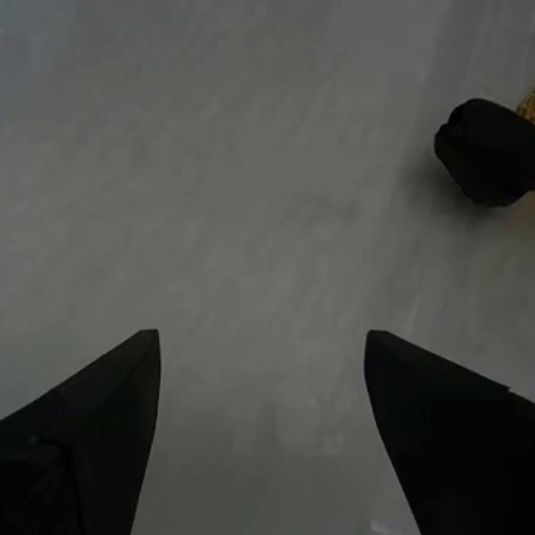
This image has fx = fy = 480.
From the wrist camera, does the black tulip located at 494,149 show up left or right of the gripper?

right

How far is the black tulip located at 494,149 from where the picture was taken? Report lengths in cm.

around 18.4 centimeters

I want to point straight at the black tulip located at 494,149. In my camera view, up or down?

up

